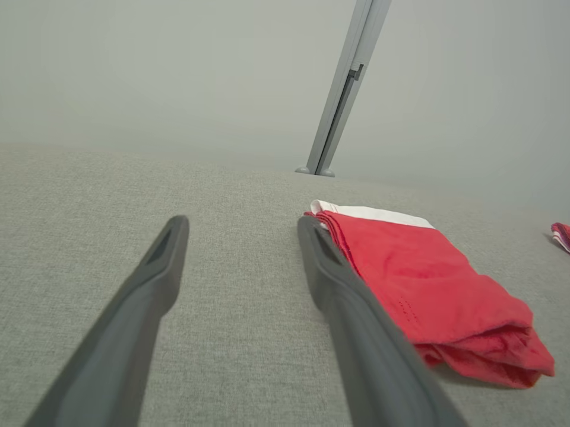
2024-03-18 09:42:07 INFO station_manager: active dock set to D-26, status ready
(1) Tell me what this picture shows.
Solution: Two dark gripper fingers reach over a grey fabric-like surface where a folded red and white cloth lies, with a metal post behind and a bit of another red and white item at the right edge.
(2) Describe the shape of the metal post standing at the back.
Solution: Long, straight and narrow
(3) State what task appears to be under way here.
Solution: The gripper seems to be handling or folding a red cloth item.
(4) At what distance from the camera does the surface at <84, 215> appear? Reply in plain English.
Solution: Roughly 271 mm from the viewpoint.
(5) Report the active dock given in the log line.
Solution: The active dock is D-26.
